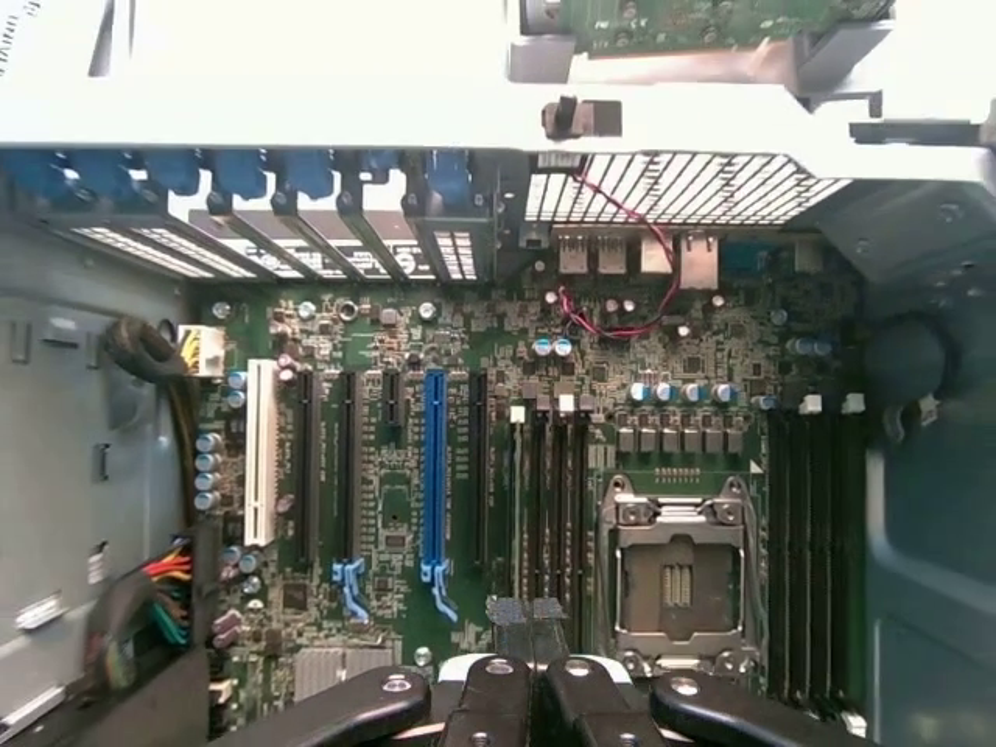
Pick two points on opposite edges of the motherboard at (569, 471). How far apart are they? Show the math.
True size: about 30.8 cm
Opposite edges: (199, 490), (844, 458)
Size in pixels = sqrt((844 - 199)^2 + (490 - 458)^2) = 646 px
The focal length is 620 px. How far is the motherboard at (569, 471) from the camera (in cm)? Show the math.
Distance from the camera = focal length * true size / size in pixels = 620 * 30.8 / 646 = 29.6 cm
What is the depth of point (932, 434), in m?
0.253
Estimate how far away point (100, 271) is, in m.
0.232
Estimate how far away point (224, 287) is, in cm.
29.8
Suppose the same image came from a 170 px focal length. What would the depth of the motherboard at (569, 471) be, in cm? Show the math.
Distance from the camera = focal length * true size / size in pixels = 170 * 30.8 / 646 = 8.1 cm
